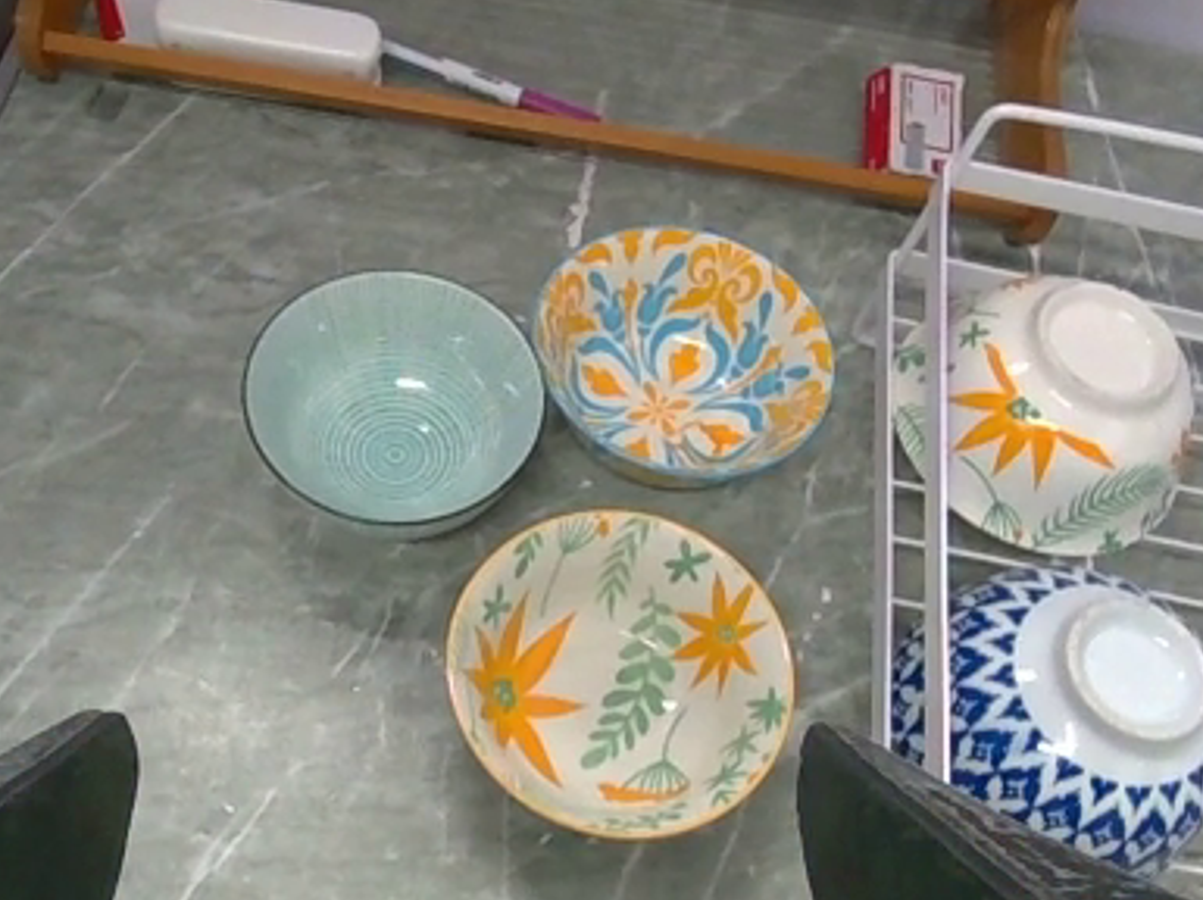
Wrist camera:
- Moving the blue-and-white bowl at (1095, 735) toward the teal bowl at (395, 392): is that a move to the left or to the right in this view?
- Left
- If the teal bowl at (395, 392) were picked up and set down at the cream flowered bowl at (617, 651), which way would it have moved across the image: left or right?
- Right
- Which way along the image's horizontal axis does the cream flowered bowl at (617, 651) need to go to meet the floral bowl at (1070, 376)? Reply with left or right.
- Right
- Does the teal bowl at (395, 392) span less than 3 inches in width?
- No
